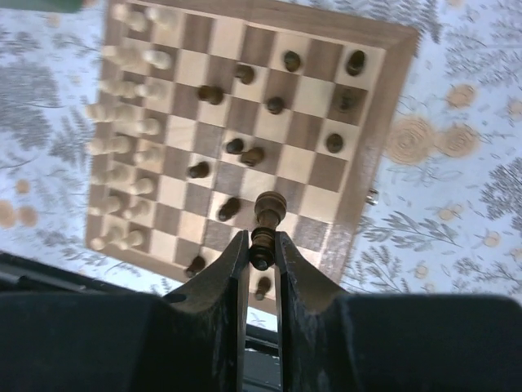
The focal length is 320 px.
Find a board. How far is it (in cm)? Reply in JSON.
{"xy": [216, 36], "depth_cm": 28.6}
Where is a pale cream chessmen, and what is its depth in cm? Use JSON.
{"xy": [115, 234], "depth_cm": 34.7}
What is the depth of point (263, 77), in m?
0.285
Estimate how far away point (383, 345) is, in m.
0.030
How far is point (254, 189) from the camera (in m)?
0.309
